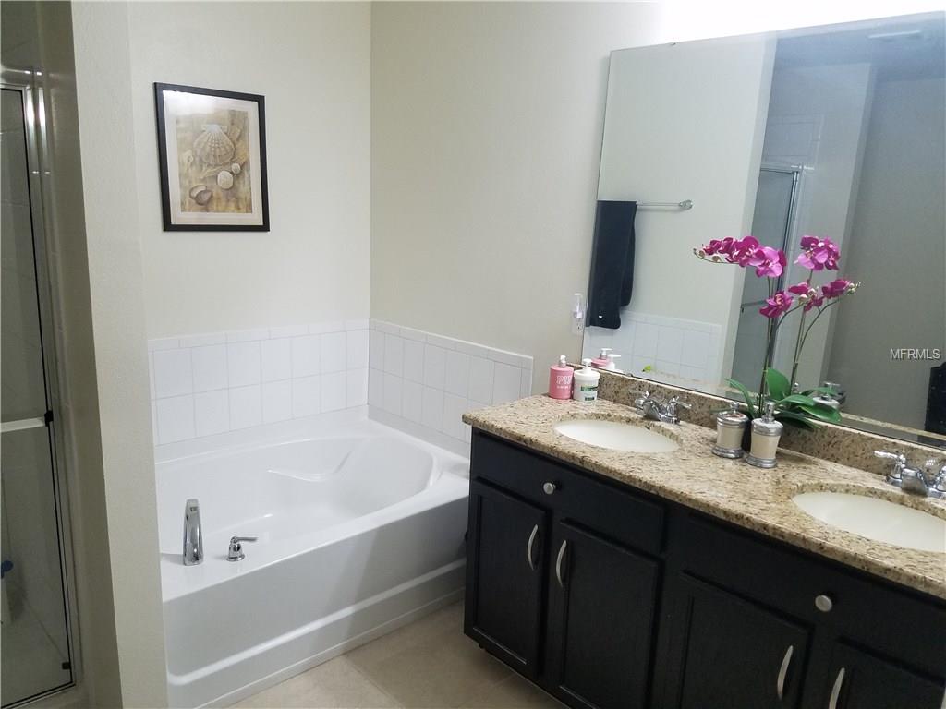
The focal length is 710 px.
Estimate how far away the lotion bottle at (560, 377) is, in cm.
258.9
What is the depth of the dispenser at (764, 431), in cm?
198.1
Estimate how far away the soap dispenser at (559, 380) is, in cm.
258.9
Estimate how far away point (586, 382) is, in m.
2.526
